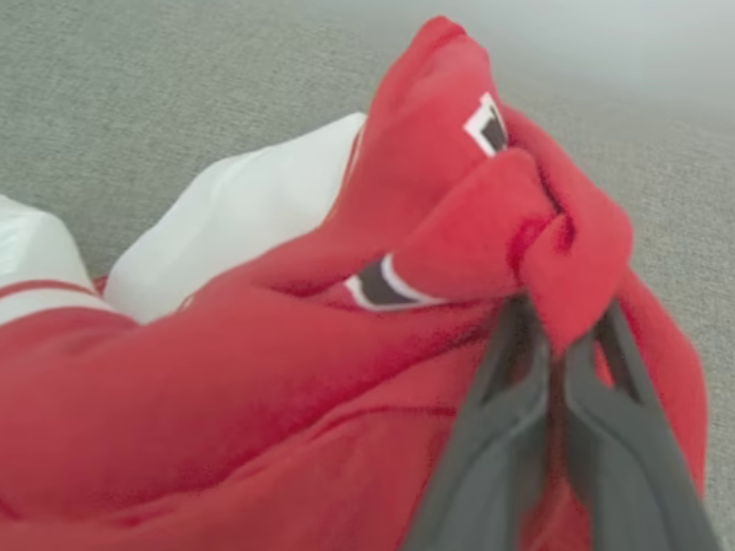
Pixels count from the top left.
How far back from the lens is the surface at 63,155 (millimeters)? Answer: About 264 mm.
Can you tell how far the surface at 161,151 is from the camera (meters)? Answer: About 0.267 m.
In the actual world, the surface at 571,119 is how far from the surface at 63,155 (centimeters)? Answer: About 19.0 cm.
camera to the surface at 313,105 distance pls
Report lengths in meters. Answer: About 0.283 m.
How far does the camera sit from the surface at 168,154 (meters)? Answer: About 0.266 m.
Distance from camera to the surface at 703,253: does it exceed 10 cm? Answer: Yes.
